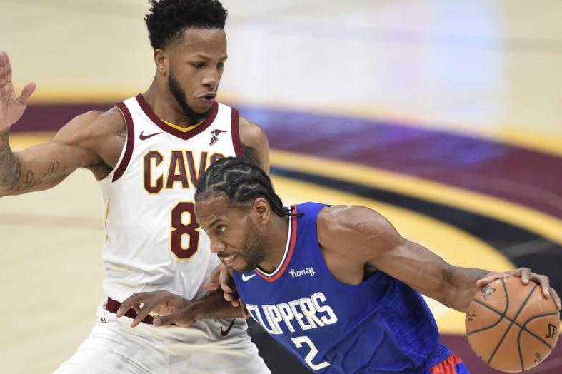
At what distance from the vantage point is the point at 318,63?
29.7 m

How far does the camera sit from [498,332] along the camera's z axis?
8.76 metres

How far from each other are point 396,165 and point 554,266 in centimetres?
502

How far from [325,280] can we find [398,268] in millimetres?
441

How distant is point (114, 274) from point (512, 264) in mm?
7661

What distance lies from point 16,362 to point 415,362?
20.2ft

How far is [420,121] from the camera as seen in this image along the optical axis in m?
25.1

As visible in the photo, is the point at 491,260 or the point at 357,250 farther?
the point at 491,260

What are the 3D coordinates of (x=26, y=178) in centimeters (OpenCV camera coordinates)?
(-115, -4, 1002)

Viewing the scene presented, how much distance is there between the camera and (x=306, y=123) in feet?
82.4

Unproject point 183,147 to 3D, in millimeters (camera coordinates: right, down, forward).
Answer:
(-461, -188, 10539)

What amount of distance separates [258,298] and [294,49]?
2156 centimetres

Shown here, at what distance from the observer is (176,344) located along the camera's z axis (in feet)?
33.9

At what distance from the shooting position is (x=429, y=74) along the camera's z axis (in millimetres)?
28592

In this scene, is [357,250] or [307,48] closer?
[357,250]

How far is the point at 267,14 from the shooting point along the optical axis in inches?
1331

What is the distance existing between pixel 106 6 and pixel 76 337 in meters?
19.3

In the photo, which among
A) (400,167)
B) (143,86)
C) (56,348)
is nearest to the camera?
(56,348)

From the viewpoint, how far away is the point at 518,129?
964 inches

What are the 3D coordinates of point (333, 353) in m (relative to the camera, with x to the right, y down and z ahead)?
(0.22, 0.71, 9.45)

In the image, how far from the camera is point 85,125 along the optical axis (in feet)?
34.0

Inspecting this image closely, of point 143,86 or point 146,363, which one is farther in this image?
point 143,86

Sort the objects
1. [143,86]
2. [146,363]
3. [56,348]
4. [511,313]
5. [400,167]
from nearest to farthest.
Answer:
[511,313] < [146,363] < [56,348] < [400,167] < [143,86]
